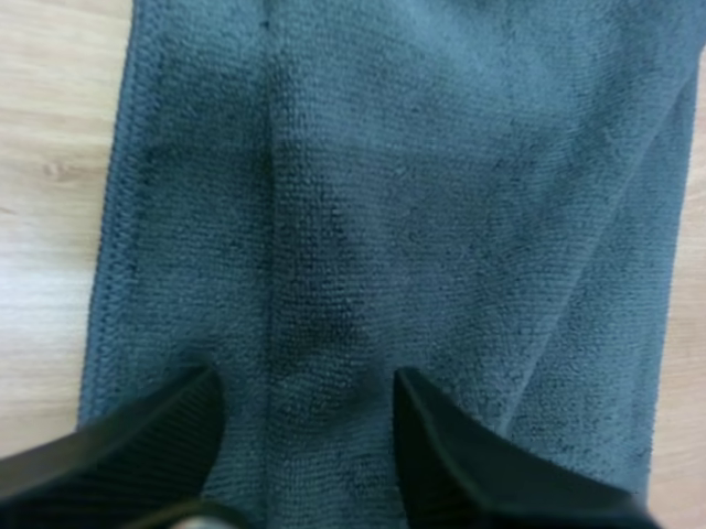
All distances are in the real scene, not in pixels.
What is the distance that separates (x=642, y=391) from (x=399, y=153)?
14.6 cm

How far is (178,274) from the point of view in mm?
117

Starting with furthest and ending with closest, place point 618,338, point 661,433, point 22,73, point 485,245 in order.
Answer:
1. point 661,433
2. point 618,338
3. point 485,245
4. point 22,73

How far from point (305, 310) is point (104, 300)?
0.173ft

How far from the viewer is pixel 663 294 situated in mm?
178

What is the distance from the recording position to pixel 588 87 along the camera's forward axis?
15.8 cm

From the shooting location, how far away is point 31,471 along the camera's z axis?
6.4 cm

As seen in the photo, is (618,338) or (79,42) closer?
(79,42)

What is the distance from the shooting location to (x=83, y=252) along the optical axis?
0.109 metres

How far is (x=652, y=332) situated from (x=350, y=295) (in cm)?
13.7

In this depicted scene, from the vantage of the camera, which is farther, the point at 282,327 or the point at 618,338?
the point at 618,338

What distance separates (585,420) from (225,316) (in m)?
0.140

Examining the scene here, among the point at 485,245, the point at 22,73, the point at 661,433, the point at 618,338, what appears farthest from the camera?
the point at 661,433

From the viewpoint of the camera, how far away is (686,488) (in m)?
0.199

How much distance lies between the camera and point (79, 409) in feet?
0.363

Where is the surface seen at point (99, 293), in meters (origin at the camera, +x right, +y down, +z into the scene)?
(-0.068, 0.007, 0.111)

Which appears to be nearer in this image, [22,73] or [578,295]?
[22,73]

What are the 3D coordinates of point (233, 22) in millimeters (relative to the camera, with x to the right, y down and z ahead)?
(-34, -67, 116)

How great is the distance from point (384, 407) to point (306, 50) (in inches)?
4.24

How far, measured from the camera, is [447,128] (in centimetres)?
13.8

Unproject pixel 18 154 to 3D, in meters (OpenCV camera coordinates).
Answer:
(-0.083, -0.028, 0.103)

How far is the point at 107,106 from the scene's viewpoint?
10.9 centimetres

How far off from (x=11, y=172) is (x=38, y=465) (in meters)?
0.074
